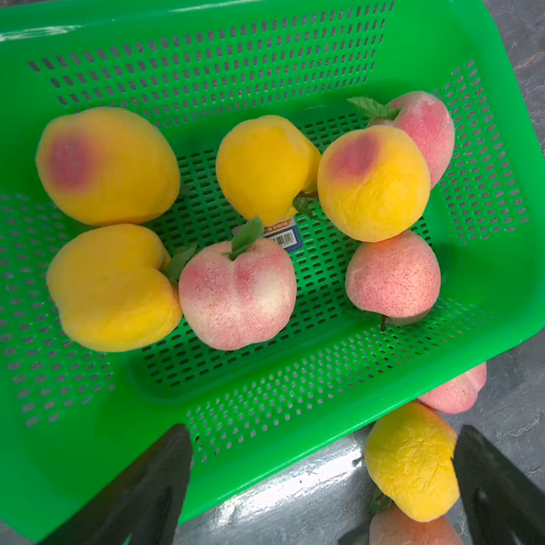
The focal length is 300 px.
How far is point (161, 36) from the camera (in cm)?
18.6
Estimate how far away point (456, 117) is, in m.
0.259
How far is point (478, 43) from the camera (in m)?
0.229
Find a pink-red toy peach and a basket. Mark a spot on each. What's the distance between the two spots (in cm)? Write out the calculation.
Pink-red toy peach: at (394, 275), depth ≈ 21.7 cm
Basket: at (58, 411), depth ≈ 17.1 cm
Gap in the image plane ≈ 21.3 cm
Depth gap = 21.7 − 17.1 = 4.6 cm
Straight-line distance = √(gap in the image plane² + depth gap²) = √(21.3² + 4.6²) = 21.8 cm
